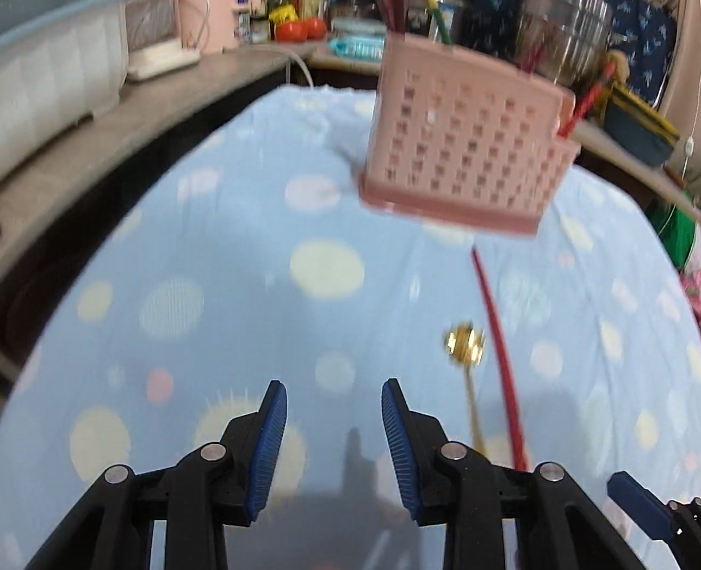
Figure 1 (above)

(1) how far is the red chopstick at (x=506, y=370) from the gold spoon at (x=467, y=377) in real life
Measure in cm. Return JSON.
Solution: {"result_cm": 3.0}
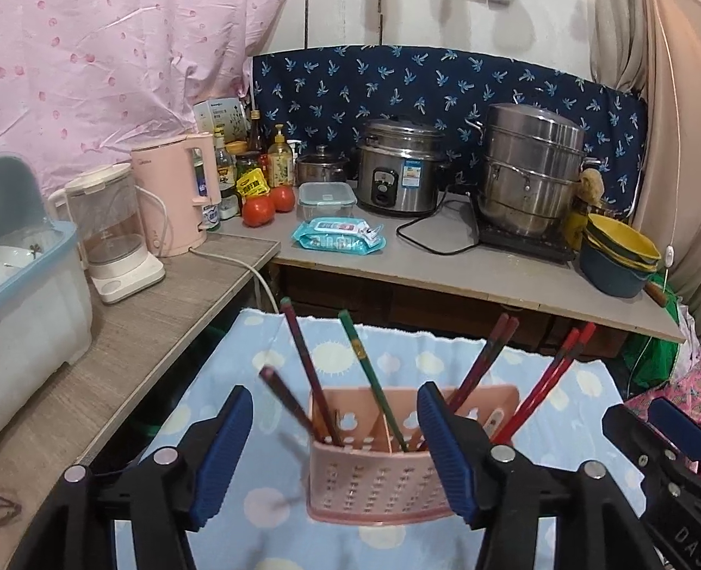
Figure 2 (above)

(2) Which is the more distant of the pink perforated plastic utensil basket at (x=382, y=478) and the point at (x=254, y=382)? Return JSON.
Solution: {"result": "point at (x=254, y=382)"}
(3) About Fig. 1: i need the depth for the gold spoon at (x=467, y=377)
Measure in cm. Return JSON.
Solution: {"result_cm": 19.8}
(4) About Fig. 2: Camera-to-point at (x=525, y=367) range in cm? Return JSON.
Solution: {"result_cm": 48.7}
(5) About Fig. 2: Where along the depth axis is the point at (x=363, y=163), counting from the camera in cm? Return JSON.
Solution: {"result_cm": 89.6}
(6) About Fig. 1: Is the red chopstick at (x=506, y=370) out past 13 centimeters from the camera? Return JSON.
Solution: {"result": true}
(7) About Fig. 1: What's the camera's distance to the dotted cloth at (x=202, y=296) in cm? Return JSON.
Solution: {"result_cm": 21.0}
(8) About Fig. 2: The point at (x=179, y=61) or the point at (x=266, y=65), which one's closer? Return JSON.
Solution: {"result": "point at (x=179, y=61)"}
